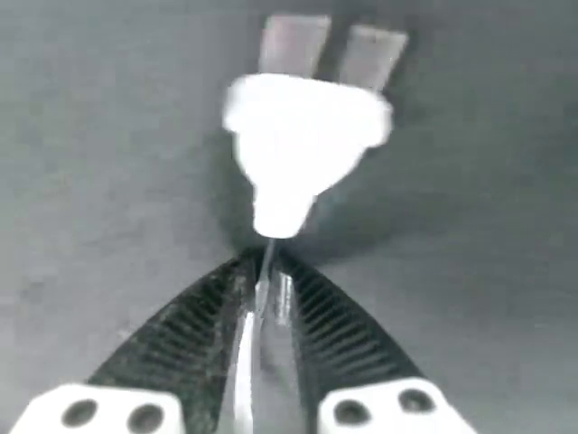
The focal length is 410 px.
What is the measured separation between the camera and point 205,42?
0.07 m

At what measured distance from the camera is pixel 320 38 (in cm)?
7.4

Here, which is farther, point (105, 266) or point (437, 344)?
point (437, 344)

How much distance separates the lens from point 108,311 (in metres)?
0.13

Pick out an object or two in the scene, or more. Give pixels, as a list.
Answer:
- white plug [302,136]

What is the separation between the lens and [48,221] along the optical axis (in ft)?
0.35

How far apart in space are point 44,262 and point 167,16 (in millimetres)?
84

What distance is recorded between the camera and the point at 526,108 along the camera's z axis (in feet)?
0.27

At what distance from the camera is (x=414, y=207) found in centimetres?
10.3

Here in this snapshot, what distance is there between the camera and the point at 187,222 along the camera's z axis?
104 millimetres

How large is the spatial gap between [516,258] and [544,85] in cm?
5.1

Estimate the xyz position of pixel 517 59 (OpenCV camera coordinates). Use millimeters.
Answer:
(43, -28, 76)

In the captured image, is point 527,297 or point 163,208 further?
point 527,297

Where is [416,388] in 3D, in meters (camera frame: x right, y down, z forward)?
(0.025, 0.033, 0.078)

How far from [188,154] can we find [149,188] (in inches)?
0.58

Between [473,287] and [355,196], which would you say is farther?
[473,287]

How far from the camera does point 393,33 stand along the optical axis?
0.07 m
